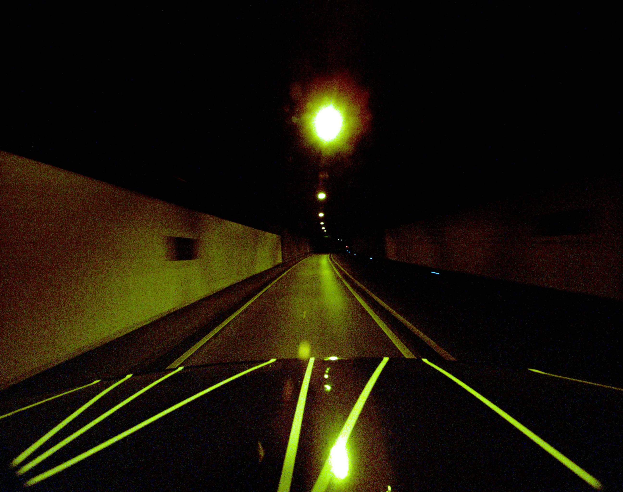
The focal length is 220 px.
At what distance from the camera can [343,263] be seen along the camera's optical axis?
20.5 metres

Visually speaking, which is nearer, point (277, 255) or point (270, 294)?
point (270, 294)

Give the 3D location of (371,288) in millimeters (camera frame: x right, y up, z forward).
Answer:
(2303, -1557, 8521)

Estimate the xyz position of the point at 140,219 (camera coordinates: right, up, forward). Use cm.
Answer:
(-344, 58, 438)

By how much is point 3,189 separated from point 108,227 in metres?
1.25

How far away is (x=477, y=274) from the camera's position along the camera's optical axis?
834 cm

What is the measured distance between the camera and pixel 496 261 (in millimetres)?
7431

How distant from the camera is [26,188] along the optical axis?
2644 mm

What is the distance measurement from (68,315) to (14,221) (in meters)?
1.31

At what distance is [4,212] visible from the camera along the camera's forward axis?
2452 mm

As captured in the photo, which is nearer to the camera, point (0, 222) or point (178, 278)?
point (0, 222)

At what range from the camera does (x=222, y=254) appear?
8.05 meters

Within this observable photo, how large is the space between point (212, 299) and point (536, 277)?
946 cm

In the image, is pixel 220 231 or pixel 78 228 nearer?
pixel 78 228

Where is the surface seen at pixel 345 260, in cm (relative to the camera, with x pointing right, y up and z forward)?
(381, -133, 2518)

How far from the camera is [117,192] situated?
389 centimetres

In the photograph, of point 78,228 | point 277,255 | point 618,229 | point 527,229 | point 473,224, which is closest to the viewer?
point 78,228

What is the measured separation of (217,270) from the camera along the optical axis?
24.9ft

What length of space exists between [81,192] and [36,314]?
1758 millimetres

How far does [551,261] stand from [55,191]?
10.2 metres

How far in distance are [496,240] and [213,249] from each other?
9555 mm

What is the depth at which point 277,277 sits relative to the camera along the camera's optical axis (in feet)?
39.9

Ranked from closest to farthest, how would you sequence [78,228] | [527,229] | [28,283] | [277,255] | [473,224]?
[28,283] → [78,228] → [527,229] → [473,224] → [277,255]
